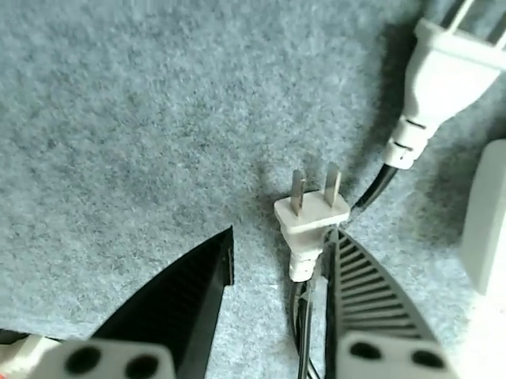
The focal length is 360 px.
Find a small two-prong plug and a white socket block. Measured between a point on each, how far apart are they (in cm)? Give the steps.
Small two-prong plug: at (312, 215), depth ~ 11.8 cm
White socket block: at (484, 214), depth ~ 11.1 cm
Difference across the image ~ 5.2 cm
Depth difference = 11.8 - 11.1 = 0.7 cm
Straight-line distance = sqrt(difference across the image**2 + depth difference**2) = sqrt(5.2**2 + 0.7**2) = 5.2 cm
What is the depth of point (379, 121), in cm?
11.0
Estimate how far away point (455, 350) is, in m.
0.17
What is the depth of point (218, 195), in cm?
13.3
